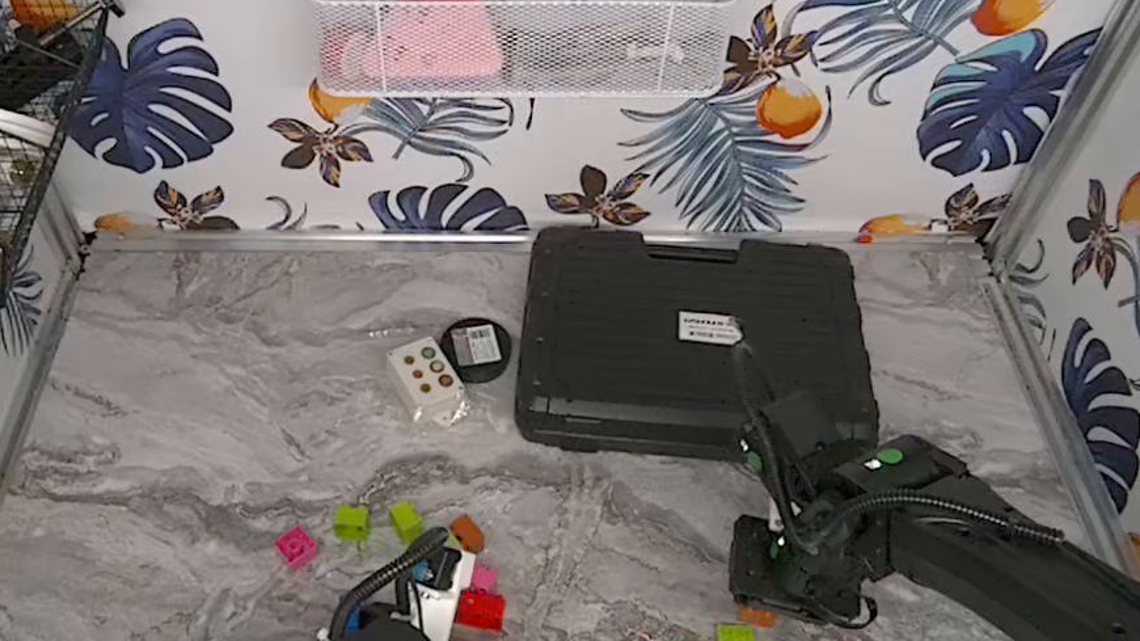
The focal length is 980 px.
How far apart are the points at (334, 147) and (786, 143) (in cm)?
54.1
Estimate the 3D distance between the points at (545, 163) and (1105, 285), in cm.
64.3
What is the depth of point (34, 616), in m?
0.933
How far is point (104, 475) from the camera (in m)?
1.034
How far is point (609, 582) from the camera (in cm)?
95.5
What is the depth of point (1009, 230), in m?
1.226
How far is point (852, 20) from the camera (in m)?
1.036
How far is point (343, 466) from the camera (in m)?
1.040
